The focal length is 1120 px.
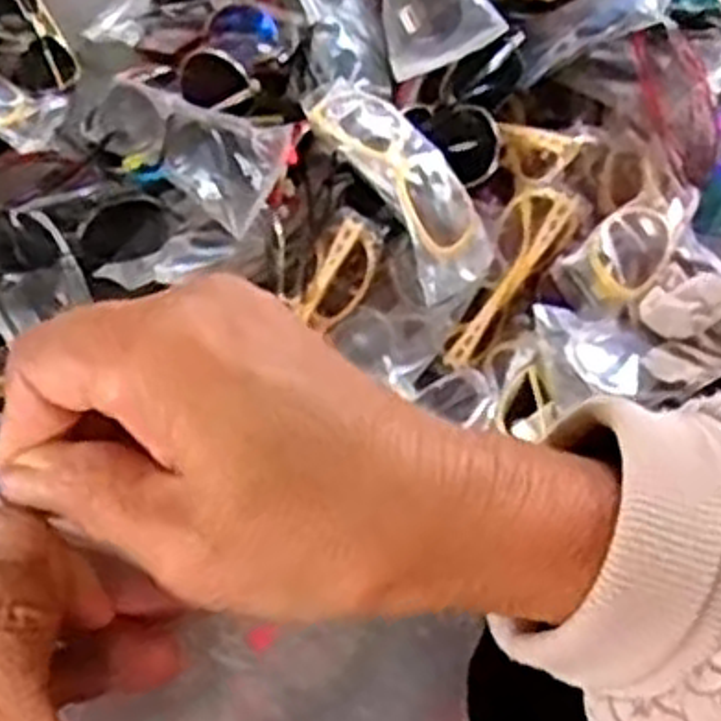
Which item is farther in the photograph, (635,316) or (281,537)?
(635,316)

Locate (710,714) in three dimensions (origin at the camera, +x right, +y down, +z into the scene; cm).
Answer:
(7.4, 7.5, 23.4)

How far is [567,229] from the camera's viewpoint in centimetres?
78.1

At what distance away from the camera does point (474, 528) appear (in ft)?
0.773

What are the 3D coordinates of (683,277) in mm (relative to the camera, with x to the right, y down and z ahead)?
(227, -58, 791)

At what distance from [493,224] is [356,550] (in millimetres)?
615

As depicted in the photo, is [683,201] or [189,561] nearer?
[189,561]

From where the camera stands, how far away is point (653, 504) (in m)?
0.239

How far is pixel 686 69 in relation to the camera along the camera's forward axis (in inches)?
31.98

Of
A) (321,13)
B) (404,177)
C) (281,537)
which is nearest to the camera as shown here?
(281,537)

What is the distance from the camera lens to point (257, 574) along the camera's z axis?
0.747 ft

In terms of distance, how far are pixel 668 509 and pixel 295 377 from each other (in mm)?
84

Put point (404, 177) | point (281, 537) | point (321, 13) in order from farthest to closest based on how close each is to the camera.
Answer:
point (321, 13), point (404, 177), point (281, 537)

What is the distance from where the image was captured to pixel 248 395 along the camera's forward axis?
223mm

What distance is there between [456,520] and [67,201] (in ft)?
2.093

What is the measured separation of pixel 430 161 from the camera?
77.6cm

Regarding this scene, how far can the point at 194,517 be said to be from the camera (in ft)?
0.743

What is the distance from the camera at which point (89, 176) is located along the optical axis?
85.3 centimetres

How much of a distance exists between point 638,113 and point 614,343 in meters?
0.182

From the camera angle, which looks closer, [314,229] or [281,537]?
[281,537]

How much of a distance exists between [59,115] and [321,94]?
0.686 ft

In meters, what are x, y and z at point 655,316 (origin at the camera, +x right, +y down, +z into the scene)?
(0.207, -0.031, 0.787)
